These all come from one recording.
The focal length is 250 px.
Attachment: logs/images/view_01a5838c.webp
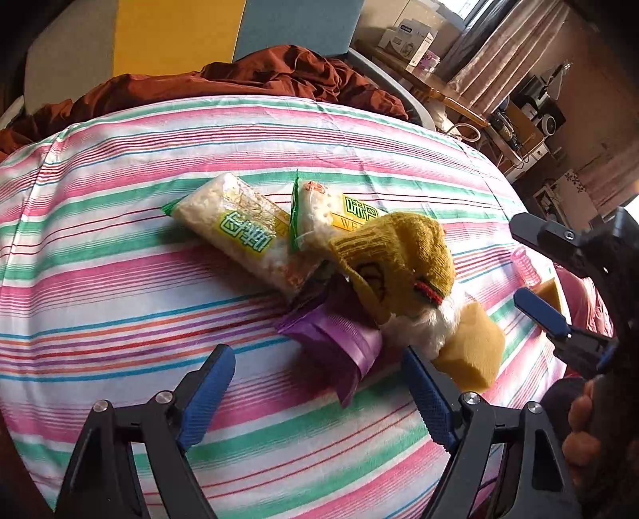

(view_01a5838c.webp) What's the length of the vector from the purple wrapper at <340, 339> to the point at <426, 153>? Roughly 33.9 centimetres.
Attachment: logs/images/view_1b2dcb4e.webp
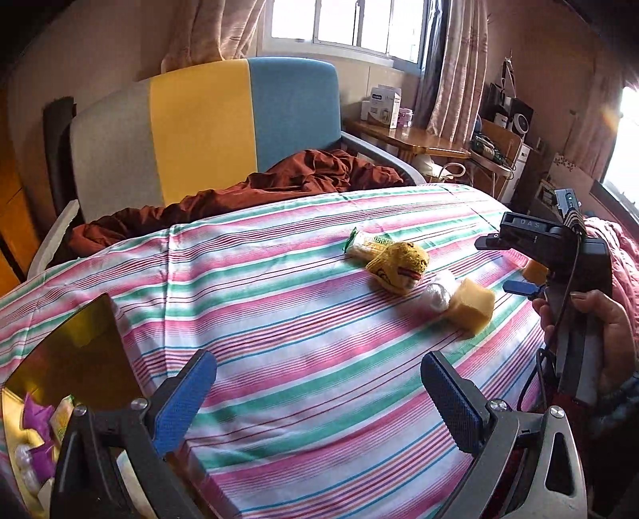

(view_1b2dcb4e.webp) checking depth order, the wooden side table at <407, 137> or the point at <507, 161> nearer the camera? The wooden side table at <407, 137>.
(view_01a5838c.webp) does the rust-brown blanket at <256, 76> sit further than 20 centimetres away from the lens Yes.
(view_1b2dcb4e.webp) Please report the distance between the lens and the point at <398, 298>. Roughly 30.9 centimetres.
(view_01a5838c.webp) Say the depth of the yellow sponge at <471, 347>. Roughly 14.5 centimetres.
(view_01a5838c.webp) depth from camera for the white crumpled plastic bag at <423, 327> Roughly 14.1 centimetres.
